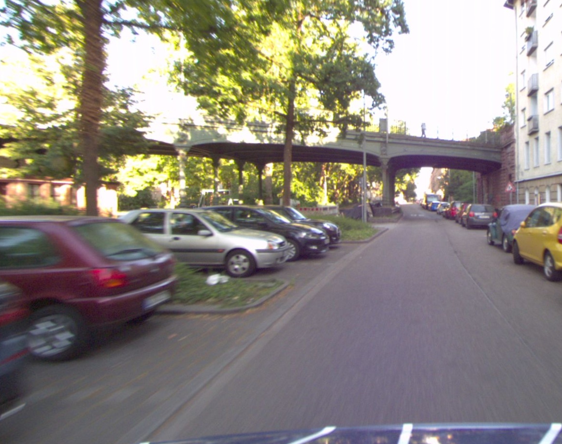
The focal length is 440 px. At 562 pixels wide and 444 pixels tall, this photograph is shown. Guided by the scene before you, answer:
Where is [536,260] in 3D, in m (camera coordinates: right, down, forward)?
(5.13, 0.81, 7.91)

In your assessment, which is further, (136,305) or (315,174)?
(315,174)

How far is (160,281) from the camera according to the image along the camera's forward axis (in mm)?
5825

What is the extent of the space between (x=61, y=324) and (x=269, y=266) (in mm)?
4780

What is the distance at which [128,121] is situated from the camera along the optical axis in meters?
16.6

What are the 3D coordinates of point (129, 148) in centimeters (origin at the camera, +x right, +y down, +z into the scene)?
(-531, -283, 1891)

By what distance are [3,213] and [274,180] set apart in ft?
109

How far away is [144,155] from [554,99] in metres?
22.0

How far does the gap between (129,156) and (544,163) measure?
75.5 feet

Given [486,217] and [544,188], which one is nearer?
[486,217]

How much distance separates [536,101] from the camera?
1066 inches

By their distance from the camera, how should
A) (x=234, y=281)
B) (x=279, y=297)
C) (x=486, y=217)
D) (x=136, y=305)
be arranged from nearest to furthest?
1. (x=136, y=305)
2. (x=279, y=297)
3. (x=234, y=281)
4. (x=486, y=217)

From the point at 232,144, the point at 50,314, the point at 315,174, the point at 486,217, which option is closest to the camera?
the point at 50,314

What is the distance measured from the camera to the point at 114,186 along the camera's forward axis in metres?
33.8

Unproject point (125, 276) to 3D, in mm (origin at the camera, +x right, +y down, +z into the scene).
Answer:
(-1495, 557, 5284)

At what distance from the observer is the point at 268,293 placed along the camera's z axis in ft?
26.7

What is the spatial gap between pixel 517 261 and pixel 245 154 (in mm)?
27783

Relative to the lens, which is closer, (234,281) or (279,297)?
(279,297)

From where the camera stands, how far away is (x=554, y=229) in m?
7.24

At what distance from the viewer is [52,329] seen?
4921mm

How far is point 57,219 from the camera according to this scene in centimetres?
1650

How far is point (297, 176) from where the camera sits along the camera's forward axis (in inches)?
2235

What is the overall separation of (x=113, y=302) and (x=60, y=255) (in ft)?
2.27
